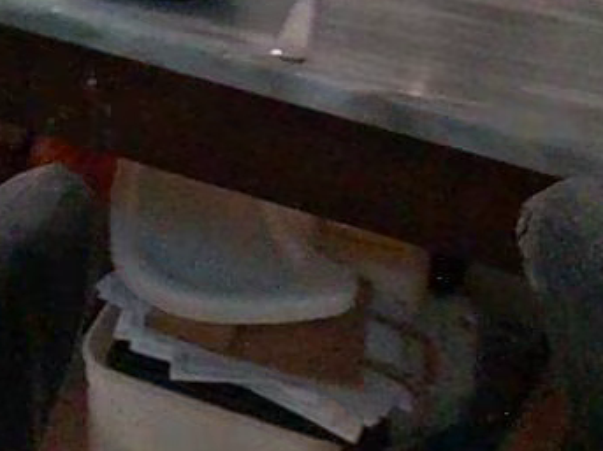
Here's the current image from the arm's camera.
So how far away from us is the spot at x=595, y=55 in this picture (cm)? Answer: 47.6
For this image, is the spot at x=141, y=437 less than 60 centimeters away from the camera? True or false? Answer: false
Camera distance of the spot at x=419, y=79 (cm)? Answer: 36.6
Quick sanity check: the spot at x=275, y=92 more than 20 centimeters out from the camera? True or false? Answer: true
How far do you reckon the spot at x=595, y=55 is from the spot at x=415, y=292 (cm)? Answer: 47.0
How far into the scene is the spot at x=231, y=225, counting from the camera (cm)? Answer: 89.1
